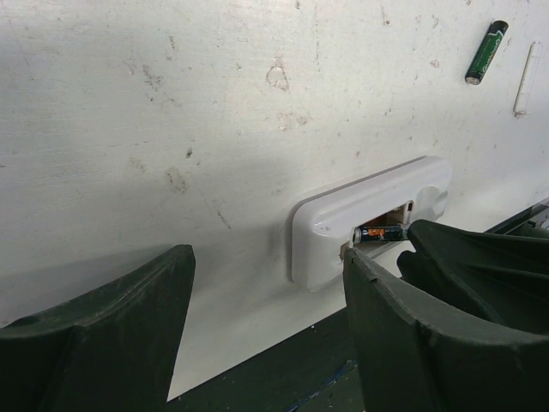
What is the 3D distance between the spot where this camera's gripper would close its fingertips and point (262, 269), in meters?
0.04

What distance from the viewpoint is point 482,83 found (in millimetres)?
269

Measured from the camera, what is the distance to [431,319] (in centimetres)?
7.5

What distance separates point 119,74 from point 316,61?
0.09m

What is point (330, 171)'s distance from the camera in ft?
0.64

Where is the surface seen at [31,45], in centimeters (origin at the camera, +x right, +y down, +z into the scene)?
(-6.5, -4.3, 9.9)

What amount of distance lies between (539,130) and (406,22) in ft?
0.94

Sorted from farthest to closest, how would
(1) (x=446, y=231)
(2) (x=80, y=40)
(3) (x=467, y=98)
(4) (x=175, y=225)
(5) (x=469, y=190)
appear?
(5) (x=469, y=190) → (3) (x=467, y=98) → (1) (x=446, y=231) → (4) (x=175, y=225) → (2) (x=80, y=40)

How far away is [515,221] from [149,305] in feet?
1.54

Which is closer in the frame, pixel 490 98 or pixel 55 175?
pixel 55 175

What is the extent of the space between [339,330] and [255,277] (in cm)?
10.2

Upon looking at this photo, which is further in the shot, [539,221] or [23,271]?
[539,221]

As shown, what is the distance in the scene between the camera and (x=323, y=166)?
0.620 ft

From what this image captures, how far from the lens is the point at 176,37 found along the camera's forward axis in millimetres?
122

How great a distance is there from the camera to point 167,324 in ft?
0.38

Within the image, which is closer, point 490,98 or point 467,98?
point 467,98

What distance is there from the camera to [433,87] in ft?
0.75

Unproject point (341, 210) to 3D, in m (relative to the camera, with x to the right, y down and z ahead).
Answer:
(0.033, 0.002, 0.184)

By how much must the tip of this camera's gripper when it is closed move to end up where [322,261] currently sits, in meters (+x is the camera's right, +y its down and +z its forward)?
(0.027, 0.008, 0.032)

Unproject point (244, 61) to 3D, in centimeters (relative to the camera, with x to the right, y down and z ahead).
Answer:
(-1.1, -5.5, 14.1)

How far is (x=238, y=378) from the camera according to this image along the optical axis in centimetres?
20.2

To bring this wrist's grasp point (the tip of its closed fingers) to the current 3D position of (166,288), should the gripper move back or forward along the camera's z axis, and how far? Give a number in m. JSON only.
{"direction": "back", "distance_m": 0.034}

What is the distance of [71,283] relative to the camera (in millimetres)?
126

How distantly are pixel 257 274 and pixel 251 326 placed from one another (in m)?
0.03

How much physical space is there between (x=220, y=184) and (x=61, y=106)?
0.206ft

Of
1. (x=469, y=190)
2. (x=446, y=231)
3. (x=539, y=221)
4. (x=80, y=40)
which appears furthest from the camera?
(x=539, y=221)

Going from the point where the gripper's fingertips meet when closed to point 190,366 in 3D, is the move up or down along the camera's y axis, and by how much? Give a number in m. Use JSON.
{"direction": "down", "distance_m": 0.057}
